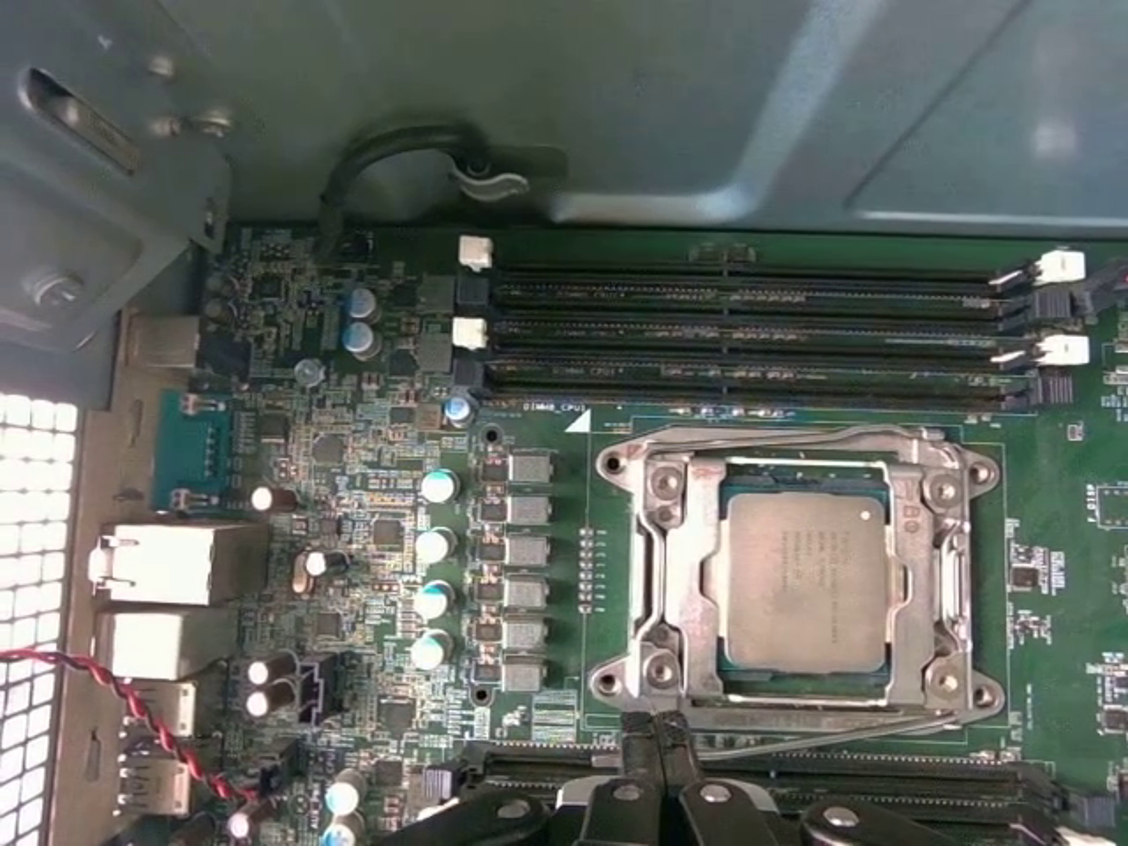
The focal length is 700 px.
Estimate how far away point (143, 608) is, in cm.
15.6
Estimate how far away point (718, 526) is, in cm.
17.2
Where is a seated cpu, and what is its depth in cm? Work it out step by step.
Pixel: (804, 578)
Edge pixels: (704, 583), (887, 583)
Size in the image = 887 - 704 = 183 px
Actual size: about 4.4 cm
Distance = focal length * actual size / size in the image = 700 * 4.4 / 183 = 16.8 cm
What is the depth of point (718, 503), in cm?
17.3
